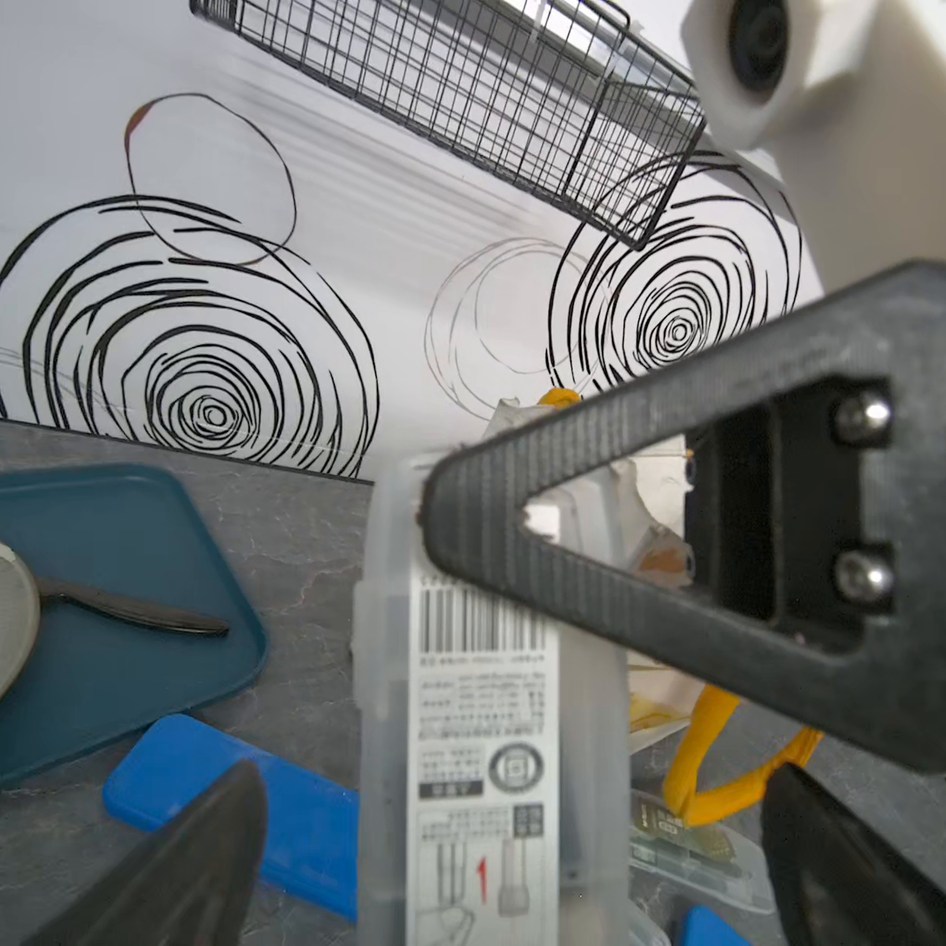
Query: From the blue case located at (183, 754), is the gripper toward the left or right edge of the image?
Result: Right
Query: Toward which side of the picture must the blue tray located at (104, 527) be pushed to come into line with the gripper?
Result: Right
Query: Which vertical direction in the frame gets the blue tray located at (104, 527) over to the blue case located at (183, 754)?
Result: Down
